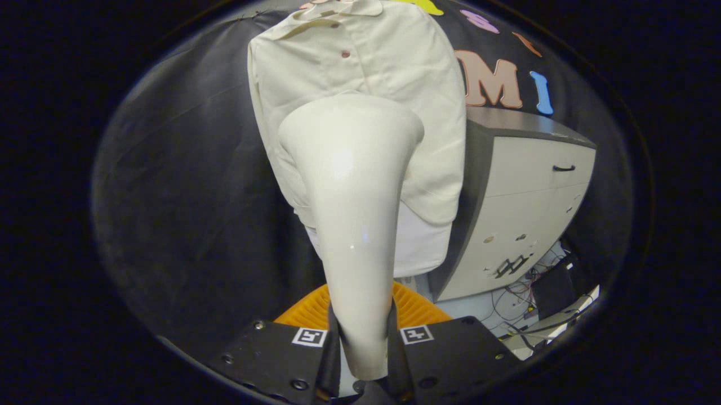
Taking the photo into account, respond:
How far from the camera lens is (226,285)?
0.260 metres

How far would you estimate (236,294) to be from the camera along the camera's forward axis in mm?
276
